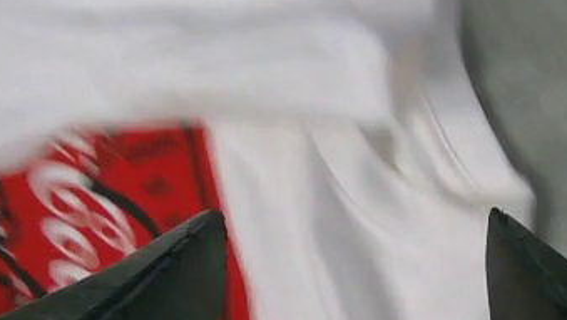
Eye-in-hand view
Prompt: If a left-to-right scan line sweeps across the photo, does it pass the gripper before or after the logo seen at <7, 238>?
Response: after

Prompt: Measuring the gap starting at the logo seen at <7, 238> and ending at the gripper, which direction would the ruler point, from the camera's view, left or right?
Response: right

